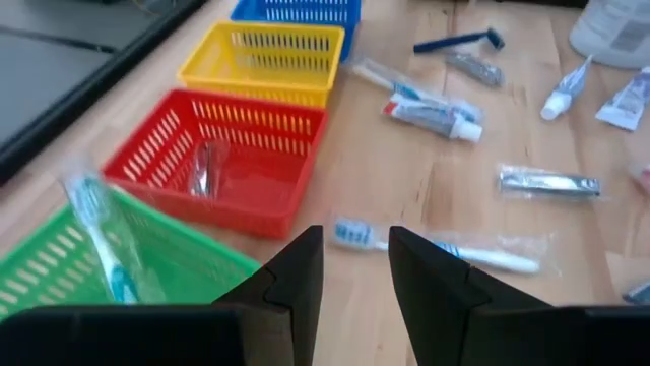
What is the lateral distance, with direction, from the gripper tips to the blue-white toothbrush at (x=496, y=259)? Reply in plain English.
With respect to the gripper tips, the lateral displacement of the blue-white toothbrush at (x=496, y=259) is 11.8 centimetres to the right.
Determine how far the end effector tips are from the silvery packet at (x=208, y=167). Reply in plain English.
The separation between the fingertips and the silvery packet at (x=208, y=167) measures 23.4 centimetres.
Is moving up or moving down in the wrist cam view what aims the gripper at the blue-white toothbrush at (x=496, y=259)? Reply in plain English.
Judging by the wrist camera, the tool tip reaches alignment with the blue-white toothbrush at (x=496, y=259) by moving down.
Along the approach vector, what's the offset from the TCP to the blue-white toothbrush at (x=496, y=259)? Reply in plain English.
For the fingertips to be even with the blue-white toothbrush at (x=496, y=259), the arm must advance 11.9 centimetres.
